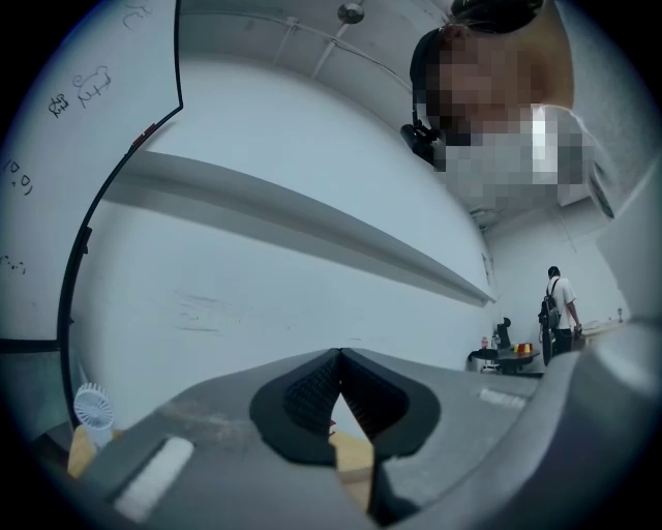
In camera coordinates, the spot at pixel (382, 299) has a depth of 79.3 centimeters.
The spot at pixel (361, 193) and the spot at pixel (347, 229) sit about 18.7 centimeters from each other.
Looking through the camera, the spot at pixel (392, 306) is about 81.9 centimeters away.
The distance between the lens and the spot at pixel (447, 196) is 155.6 centimeters.
The depth of the spot at pixel (370, 317) is 72.7 centimeters.
The spot at pixel (347, 229) appears at a camera distance of 69.3 centimeters.
